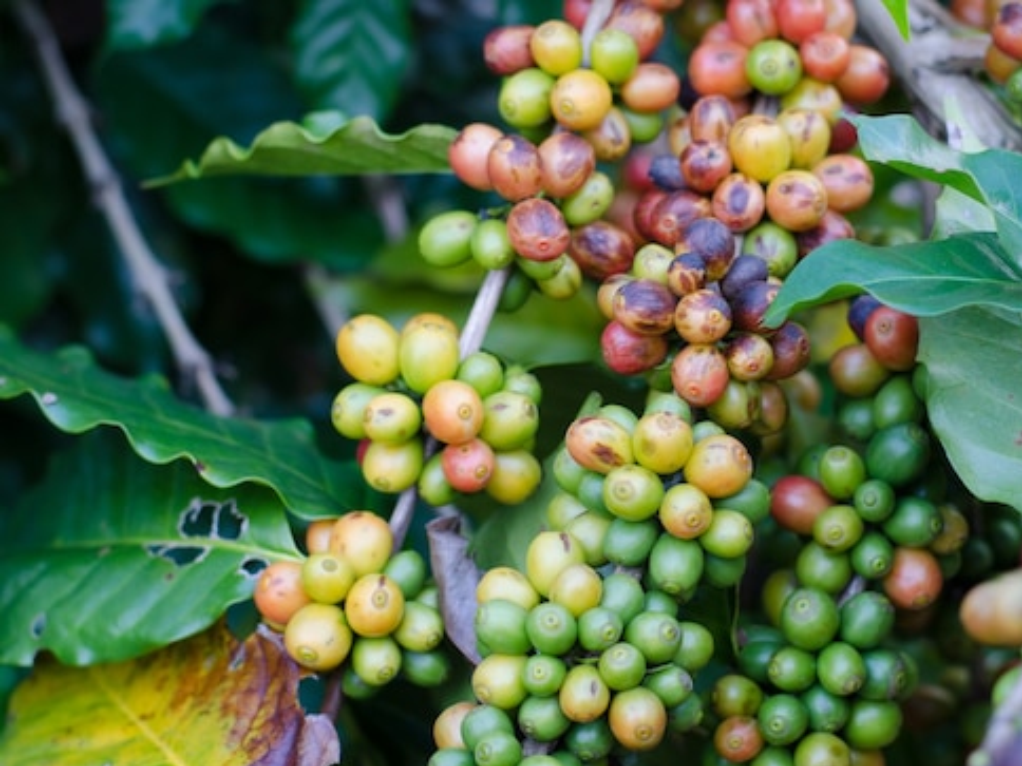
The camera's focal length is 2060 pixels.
* **closer to viewer the glossy green leaf at pixel <324, 152> vs the cluster of coffee cherries at pixel <596, 632>:** cluster of coffee cherries
